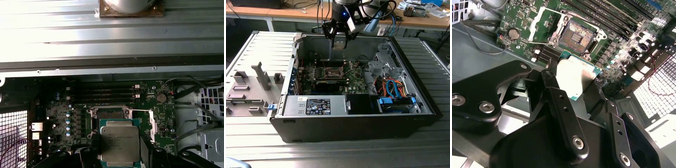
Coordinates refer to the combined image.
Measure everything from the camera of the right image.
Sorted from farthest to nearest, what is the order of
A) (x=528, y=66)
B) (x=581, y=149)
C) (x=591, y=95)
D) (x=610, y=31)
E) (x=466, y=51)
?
1. (x=610, y=31)
2. (x=466, y=51)
3. (x=591, y=95)
4. (x=528, y=66)
5. (x=581, y=149)

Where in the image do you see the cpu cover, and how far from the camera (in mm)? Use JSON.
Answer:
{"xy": [535, 22], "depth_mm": 262}

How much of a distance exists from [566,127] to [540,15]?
0.791 feet

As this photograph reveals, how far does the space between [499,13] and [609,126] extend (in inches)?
11.35

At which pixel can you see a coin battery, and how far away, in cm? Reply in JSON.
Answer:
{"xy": [514, 34], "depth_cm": 27.0}

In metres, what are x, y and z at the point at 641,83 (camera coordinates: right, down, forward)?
(0.166, 0.001, 0.293)

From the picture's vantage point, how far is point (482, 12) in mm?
269

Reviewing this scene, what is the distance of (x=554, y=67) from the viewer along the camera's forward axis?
0.137 m

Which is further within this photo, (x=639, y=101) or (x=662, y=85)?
(x=639, y=101)

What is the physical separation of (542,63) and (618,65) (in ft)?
0.564

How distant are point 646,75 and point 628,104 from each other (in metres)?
0.072

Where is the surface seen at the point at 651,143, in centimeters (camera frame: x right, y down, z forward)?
(5.9, 4.0, 9.2)

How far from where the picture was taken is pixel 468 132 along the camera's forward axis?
0.059 meters

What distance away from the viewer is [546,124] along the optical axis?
0.076 meters

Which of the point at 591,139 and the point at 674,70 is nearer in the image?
the point at 591,139

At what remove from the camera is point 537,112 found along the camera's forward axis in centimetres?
10.2

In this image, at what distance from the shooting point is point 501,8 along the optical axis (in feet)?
0.861

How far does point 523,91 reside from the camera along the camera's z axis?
112mm

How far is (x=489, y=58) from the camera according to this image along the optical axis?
25.1cm
